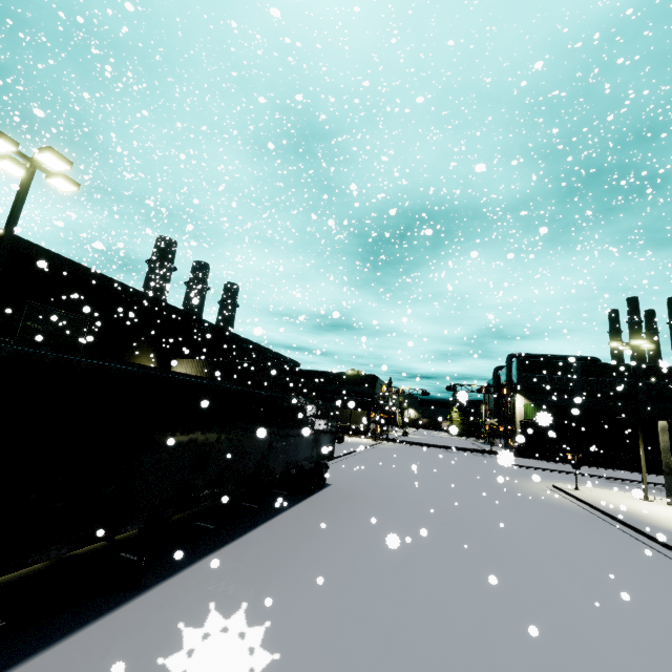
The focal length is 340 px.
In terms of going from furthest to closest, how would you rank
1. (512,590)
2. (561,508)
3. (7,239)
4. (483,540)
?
(561,508) > (483,540) > (7,239) > (512,590)

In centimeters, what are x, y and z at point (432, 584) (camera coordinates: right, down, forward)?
(218, 564, 762)

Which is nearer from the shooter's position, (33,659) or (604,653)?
(33,659)

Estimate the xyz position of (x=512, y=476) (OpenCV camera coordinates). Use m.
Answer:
(14.59, 11.56, 27.70)

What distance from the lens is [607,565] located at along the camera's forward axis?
9938 millimetres

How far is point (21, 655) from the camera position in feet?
14.6

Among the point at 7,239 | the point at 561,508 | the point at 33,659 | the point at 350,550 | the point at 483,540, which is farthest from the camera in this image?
the point at 561,508

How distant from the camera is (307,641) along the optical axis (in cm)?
532

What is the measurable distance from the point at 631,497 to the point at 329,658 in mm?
25719

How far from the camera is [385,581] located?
7559 millimetres

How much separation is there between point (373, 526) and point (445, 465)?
21.3 meters

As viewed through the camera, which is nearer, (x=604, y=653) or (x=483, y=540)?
(x=604, y=653)

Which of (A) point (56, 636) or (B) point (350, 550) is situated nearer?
(A) point (56, 636)

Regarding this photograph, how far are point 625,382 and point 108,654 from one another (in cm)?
6545

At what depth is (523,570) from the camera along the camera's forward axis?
352 inches

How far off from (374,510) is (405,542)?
318 cm

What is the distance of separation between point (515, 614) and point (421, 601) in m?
1.85

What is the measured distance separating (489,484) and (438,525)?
40.8 feet

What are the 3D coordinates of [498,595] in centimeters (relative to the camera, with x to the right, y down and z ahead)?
(358, 574, 742)

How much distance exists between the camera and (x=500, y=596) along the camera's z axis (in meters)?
7.39

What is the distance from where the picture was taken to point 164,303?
25781mm

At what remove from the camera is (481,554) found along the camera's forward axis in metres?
9.72

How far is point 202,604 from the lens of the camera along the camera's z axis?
6.00 m
